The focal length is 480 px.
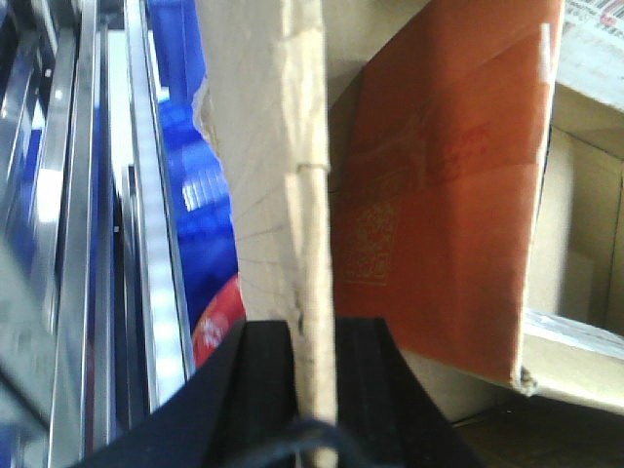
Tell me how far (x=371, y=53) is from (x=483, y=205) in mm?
167

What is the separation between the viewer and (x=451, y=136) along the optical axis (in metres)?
0.200

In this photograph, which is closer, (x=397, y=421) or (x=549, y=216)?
(x=397, y=421)

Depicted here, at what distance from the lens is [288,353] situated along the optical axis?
0.291ft

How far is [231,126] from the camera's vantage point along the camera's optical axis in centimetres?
15.0

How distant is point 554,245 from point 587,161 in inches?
2.96

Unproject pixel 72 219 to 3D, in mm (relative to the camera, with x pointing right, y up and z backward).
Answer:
(-234, -7, -498)

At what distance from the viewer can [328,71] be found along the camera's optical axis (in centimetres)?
30.0

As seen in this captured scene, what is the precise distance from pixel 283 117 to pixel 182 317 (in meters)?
0.400

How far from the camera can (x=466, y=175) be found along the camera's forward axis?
7.34 inches

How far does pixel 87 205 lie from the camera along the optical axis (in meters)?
0.516

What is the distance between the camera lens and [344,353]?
0.087 meters

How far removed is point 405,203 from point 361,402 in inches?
6.41

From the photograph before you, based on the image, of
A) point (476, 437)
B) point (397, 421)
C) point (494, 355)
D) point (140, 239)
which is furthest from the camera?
point (140, 239)

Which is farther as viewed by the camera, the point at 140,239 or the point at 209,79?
the point at 140,239

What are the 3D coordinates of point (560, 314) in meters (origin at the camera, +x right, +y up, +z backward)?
(0.174, -0.068, -0.327)

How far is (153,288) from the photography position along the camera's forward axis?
0.477 metres
